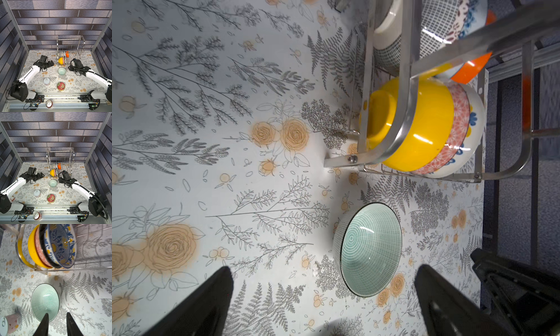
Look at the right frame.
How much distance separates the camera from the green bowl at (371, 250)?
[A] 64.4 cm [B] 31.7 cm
B
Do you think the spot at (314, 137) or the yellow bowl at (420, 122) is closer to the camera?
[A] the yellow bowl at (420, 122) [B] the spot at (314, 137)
A
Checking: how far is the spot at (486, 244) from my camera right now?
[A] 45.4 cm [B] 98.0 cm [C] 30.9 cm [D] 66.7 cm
D
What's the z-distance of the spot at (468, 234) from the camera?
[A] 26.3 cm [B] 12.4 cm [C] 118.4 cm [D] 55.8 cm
D
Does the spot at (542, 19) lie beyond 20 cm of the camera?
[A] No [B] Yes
A
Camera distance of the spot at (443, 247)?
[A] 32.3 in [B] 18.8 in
B
